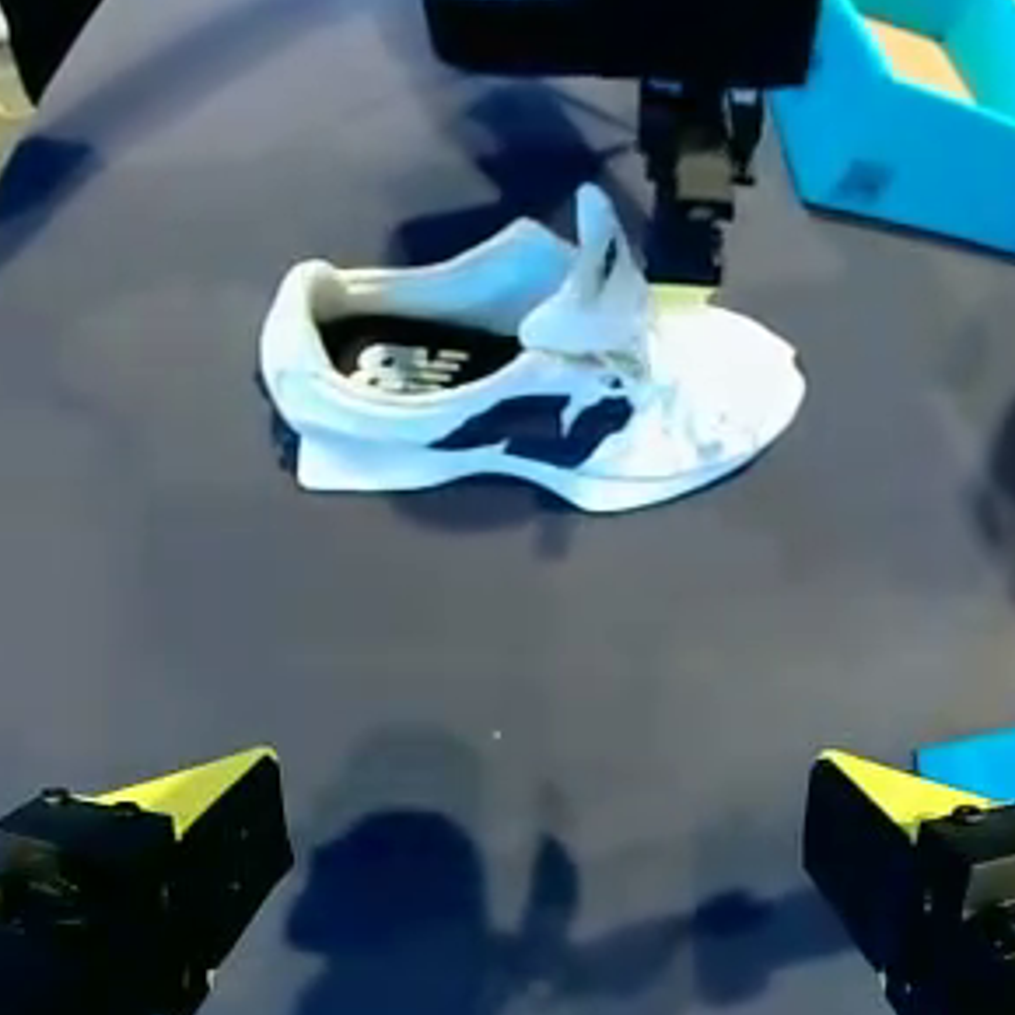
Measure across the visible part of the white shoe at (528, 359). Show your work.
Real size ≈ 13.8 cm
Opposite edges: (496, 240), (565, 497)
Apparent size = √((565 − 496)² + (497 − 240)²) = 266 px
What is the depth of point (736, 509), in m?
0.419
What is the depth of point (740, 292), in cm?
47.9
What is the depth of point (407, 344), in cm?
37.1
